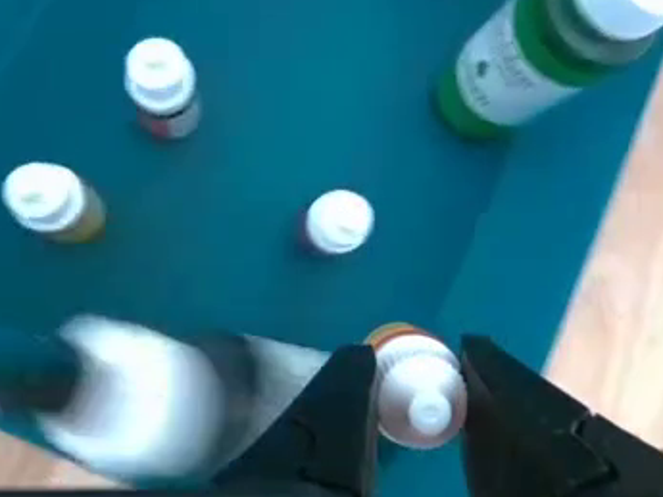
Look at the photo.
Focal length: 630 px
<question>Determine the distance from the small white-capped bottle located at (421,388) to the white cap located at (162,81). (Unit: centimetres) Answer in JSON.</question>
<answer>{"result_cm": 11.4}</answer>
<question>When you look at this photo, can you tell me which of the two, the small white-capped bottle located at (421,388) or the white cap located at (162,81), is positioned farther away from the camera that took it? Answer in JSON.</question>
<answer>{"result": "white cap"}</answer>
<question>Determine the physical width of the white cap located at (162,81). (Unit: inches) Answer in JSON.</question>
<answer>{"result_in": 0.7}</answer>
